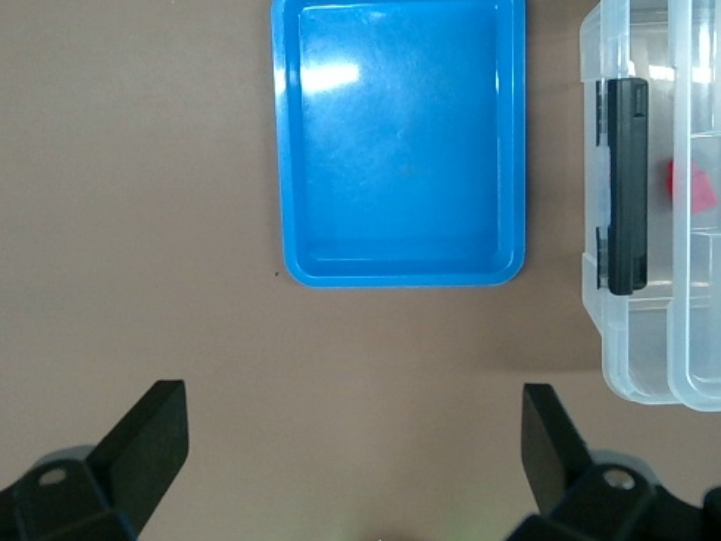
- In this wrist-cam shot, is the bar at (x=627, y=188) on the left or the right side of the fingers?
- right
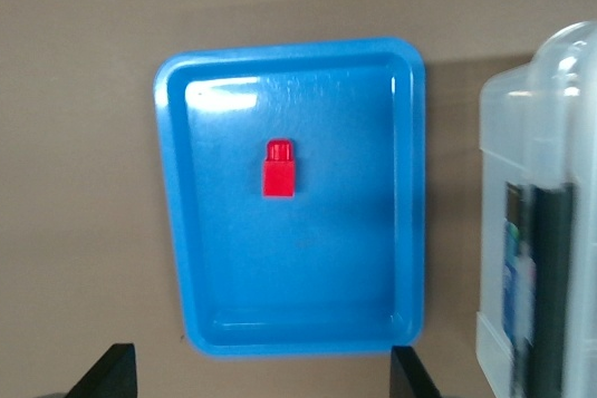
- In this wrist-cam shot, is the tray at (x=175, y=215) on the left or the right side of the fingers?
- left
